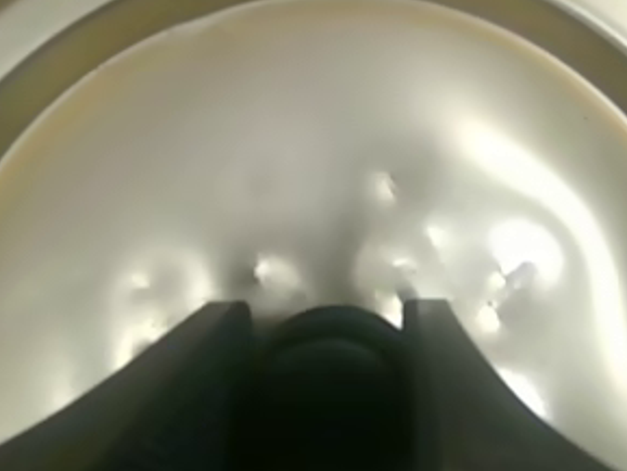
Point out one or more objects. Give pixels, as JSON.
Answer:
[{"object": "black knob", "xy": [328, 422]}]

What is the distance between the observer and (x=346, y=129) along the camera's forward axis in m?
0.156

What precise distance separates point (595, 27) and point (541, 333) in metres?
0.057

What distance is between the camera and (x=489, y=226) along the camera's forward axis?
0.154 m

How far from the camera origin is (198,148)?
0.159 m

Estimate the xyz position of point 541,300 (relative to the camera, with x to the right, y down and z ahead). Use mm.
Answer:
(42, 12, 153)

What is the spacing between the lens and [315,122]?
0.514 feet

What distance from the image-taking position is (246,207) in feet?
0.517

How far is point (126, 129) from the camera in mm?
160

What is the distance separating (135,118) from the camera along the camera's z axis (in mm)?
160

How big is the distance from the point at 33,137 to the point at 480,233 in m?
0.084

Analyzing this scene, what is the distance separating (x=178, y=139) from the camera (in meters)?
0.159

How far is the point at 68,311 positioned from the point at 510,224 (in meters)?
0.082

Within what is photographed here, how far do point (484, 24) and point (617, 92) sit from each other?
0.092ft

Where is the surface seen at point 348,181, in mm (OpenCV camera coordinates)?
(7, -10, 156)
